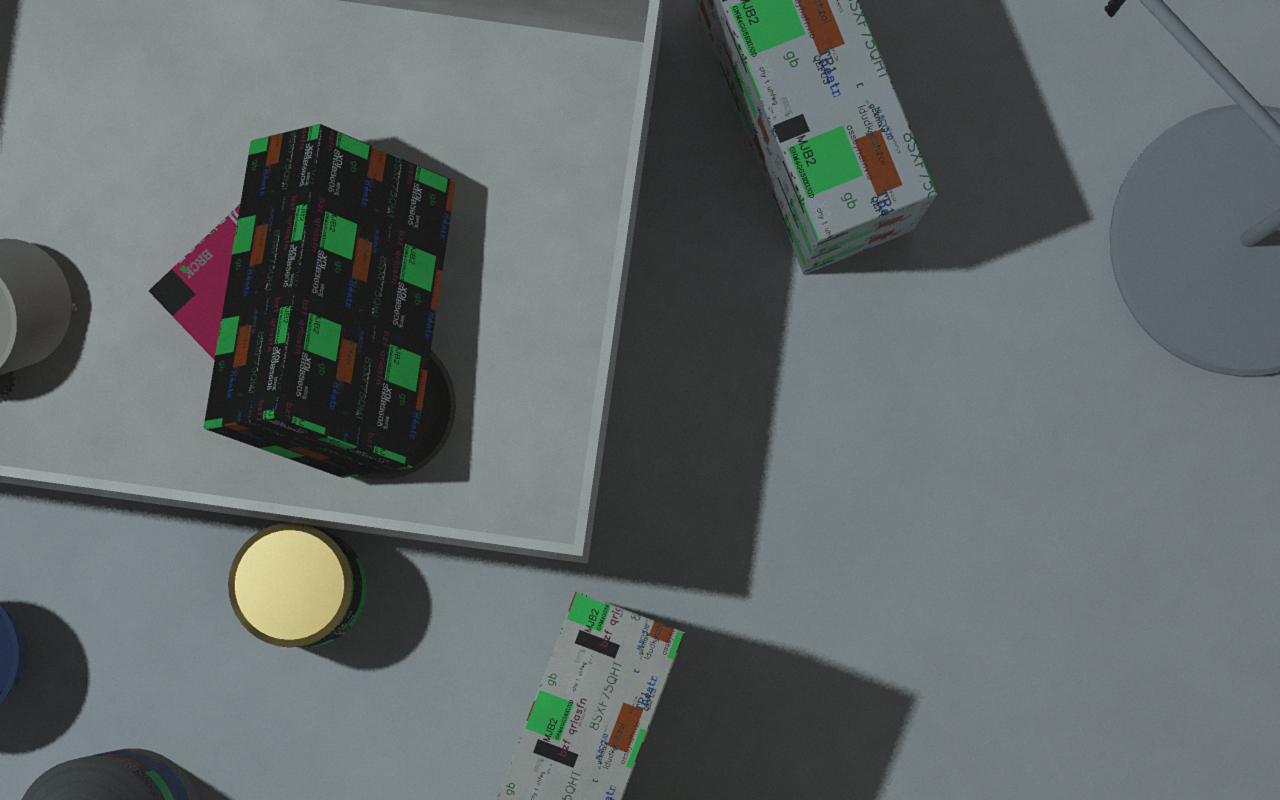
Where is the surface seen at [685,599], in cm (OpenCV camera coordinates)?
(2.5, 11.2, 232.2)

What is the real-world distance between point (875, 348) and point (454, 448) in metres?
0.24

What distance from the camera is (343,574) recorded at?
2.20 meters

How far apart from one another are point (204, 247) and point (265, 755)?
0.28 metres

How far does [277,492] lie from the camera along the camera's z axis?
2.32 m

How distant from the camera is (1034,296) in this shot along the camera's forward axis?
7.649ft

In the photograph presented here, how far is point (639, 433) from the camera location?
2.33 meters

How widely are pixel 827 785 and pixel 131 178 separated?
0.52 meters

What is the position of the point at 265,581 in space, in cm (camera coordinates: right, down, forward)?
(-19.9, 9.6, 220.0)

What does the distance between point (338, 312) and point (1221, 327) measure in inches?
19.54

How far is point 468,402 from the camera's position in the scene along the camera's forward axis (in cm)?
232.5

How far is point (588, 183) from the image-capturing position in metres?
2.33

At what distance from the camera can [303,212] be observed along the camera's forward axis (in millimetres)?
2207

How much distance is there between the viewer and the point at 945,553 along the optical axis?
2.32 m
